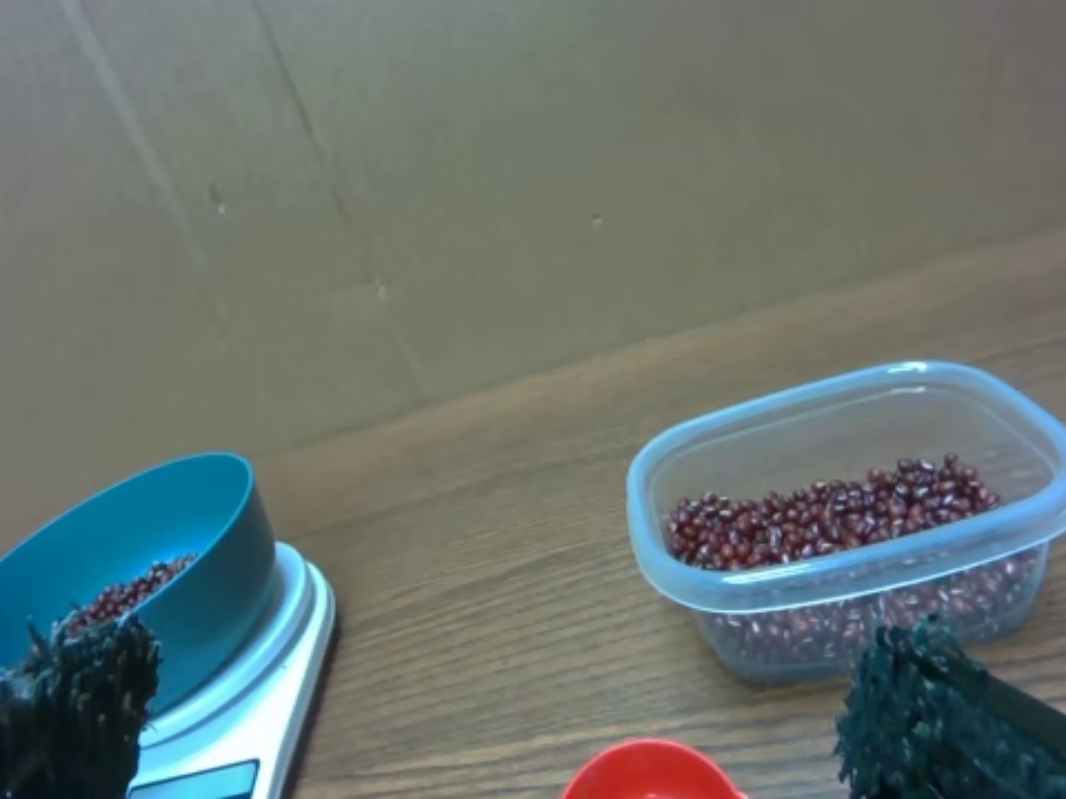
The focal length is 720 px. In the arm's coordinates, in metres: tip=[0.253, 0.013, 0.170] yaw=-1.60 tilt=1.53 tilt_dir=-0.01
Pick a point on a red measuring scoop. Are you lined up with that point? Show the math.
Red measuring scoop: at (647, 766)
Going straight down, the gripper lands: below the picture
Gap right in the picture ≈ -0.005 m
Gap up in the picture ≈ 0.092 m
Picture right, in the arm's axes = (cos(yaw), sin(yaw)) = (cos(-1.60), sin(-1.60)) = (-0.029, -1.000)
Picture up, in the arm's axes = (-sin(yaw), cos(yaw)) = (1.000, -0.029)
Move = gap right × picture right + gap up × picture up = -0.005 × (-0.029, -1.000) + 0.092 × (1.000, -0.029) = (0.092, 0.002) m
New position = tip + move = (0.253, 0.013) + (0.092, 0.002) = (0.345, 0.015) m
Distance to move = √(0.092² + 0.002²) = 0.092 m
Lined up (within 0.02 m)? 0.092 ≥ 0.02, so no
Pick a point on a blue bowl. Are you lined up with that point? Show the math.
Blue bowl: at (185, 509)
Going straight down, the gripper lands: below the picture
Gap right in the picture ≈ -0.254 m
Gap up in the picture ≈ 0.292 m
Picture right, in the arm's axes = (cos(yaw), sin(yaw)) = (cos(-1.60), sin(-1.60)) = (-0.029, -1.000)
Picture up, in the arm's axes = (-sin(yaw), cos(yaw)) = (1.000, -0.029)
Move = gap right × picture right + gap up × picture up = -0.254 × (-0.029, -1.000) + 0.292 × (1.000, -0.029) = (0.299, 0.246) m
New position = tip + move = (0.253, 0.013) + (0.299, 0.246) = (0.552, 0.259) m
Distance to move = √(0.299² + 0.246²) = 0.387 m
Lined up (within 0.02 m)? 0.387 ≥ 0.02, so no
